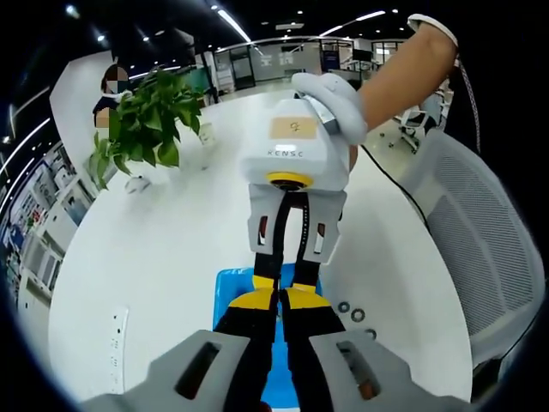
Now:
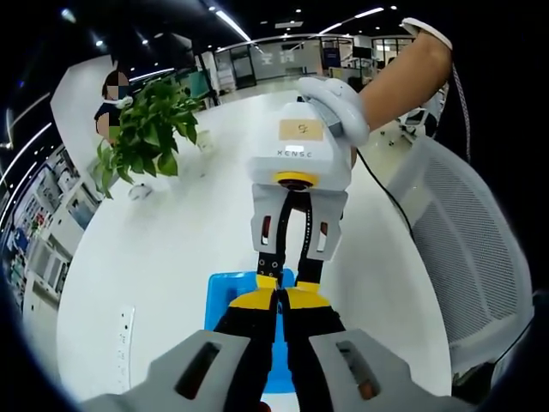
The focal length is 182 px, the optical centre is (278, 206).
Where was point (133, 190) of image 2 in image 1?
[130, 182]
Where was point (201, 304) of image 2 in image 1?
[204, 305]
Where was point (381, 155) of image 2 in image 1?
[380, 157]
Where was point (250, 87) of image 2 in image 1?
[248, 88]
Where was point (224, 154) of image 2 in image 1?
[227, 147]
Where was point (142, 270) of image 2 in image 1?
[138, 267]
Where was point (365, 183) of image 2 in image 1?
[376, 176]
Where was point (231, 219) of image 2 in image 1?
[237, 211]
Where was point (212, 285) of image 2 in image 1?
[220, 281]
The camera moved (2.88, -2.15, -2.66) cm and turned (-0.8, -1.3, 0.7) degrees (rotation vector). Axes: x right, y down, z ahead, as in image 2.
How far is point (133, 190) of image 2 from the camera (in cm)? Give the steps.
Match in image 1: (130, 182)
Lens distortion: too large to triangulate
Estimated depth ≈ 51.8 cm
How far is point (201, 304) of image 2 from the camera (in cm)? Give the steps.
Match in image 1: (204, 305)
Lens distortion: too large to triangulate
Estimated depth ≈ 25.7 cm
